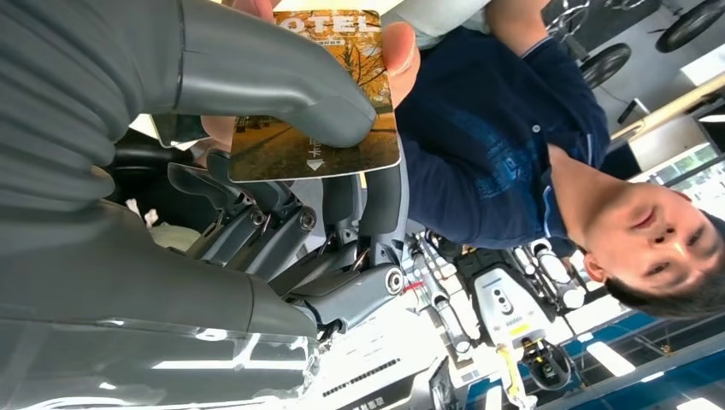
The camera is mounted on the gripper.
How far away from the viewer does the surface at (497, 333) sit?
154 cm
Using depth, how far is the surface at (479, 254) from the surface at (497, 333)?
38 cm
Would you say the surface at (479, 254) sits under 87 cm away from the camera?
No
